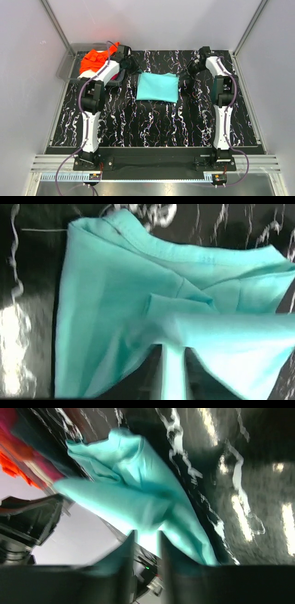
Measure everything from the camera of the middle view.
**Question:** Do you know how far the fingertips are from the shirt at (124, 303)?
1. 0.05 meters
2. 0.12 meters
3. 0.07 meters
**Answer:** 3

